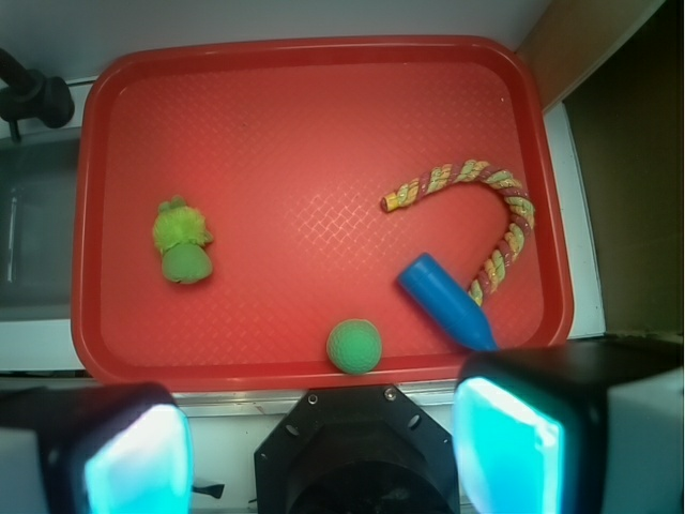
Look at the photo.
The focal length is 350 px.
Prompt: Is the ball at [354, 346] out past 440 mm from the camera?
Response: No.

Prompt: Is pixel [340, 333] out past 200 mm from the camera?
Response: Yes.

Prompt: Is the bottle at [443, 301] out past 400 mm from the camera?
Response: No.

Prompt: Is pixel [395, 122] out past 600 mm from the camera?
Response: No.

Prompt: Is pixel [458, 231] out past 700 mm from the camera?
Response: No.

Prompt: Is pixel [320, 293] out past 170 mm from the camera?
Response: Yes.

